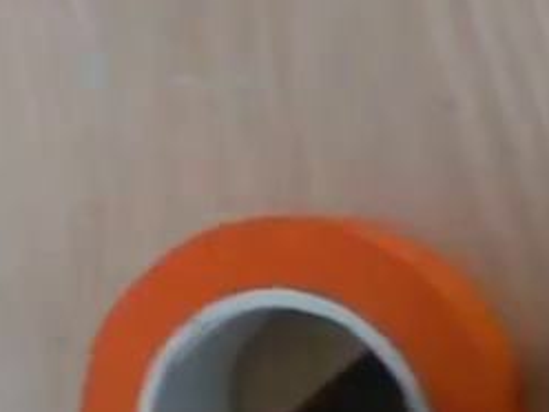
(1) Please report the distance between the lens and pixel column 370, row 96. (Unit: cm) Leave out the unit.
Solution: 9.9
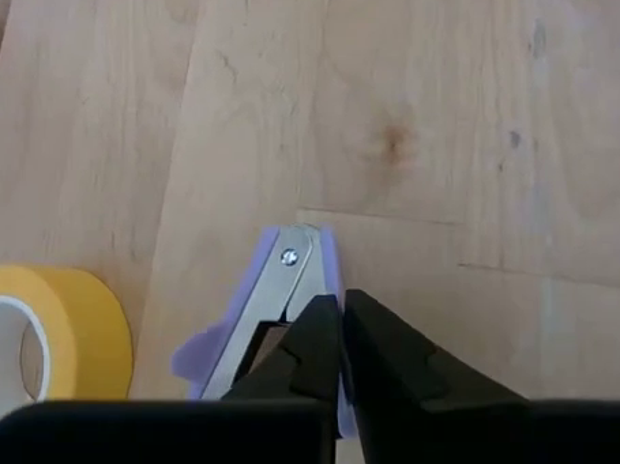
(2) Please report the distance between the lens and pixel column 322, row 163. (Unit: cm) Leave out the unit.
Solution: 11.7
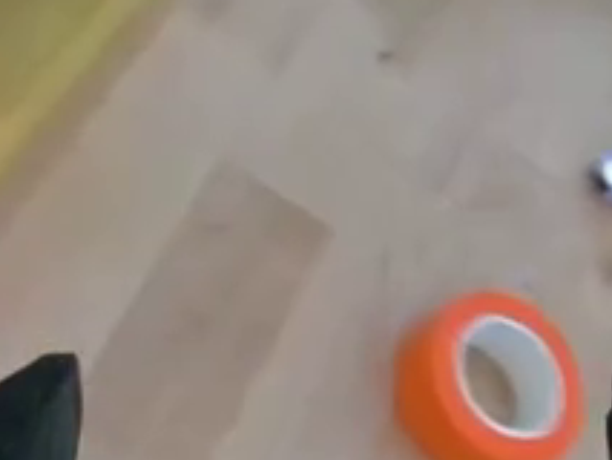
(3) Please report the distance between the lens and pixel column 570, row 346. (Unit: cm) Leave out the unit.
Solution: 37.0
